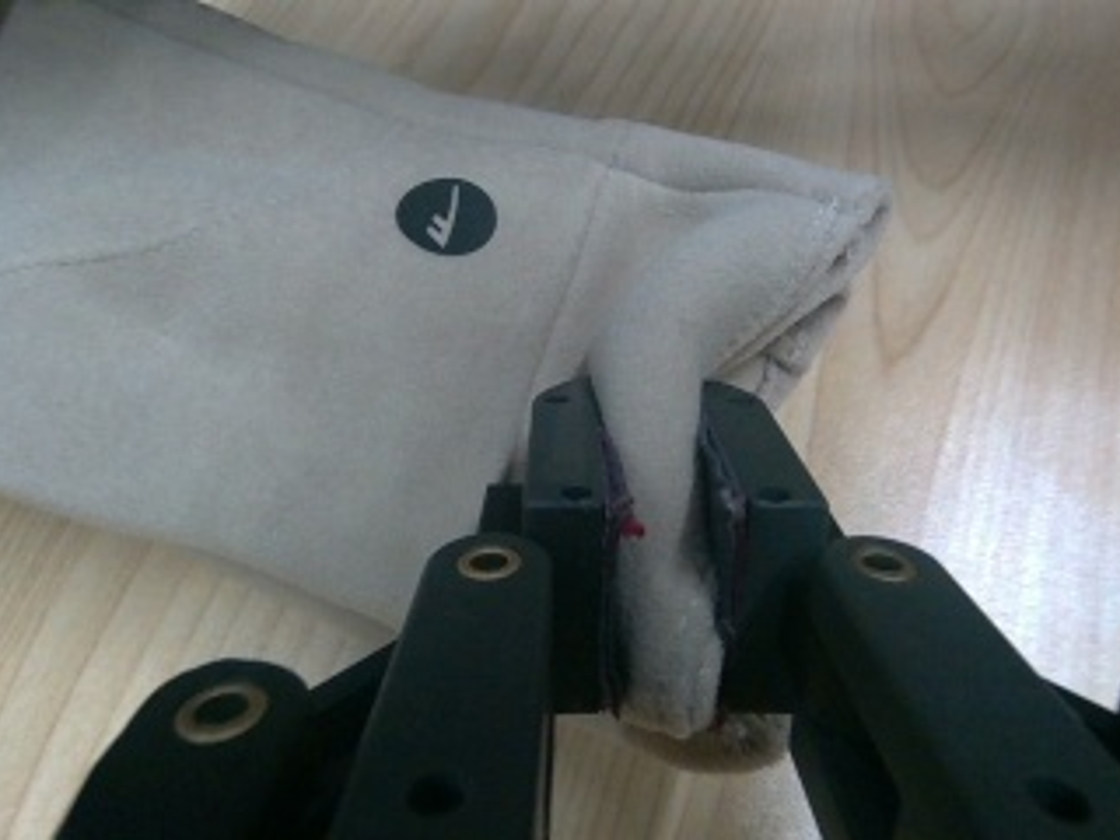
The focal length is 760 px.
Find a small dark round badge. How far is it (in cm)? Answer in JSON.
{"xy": [442, 211], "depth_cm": 14.8}
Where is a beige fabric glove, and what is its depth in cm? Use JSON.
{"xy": [222, 288], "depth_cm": 13.4}
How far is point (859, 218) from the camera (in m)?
0.133
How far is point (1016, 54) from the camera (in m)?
0.176
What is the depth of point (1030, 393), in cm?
13.7
